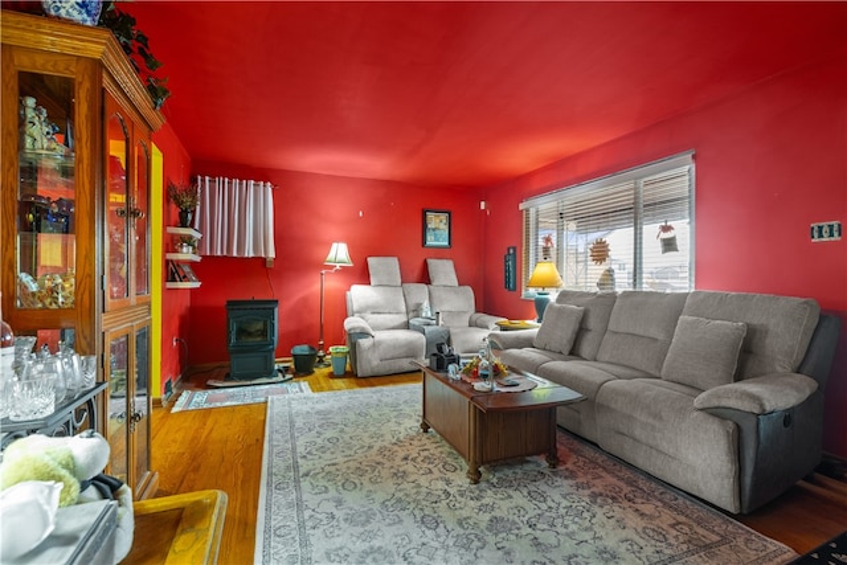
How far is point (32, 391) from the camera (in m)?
0.984
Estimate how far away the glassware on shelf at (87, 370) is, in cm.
122.9
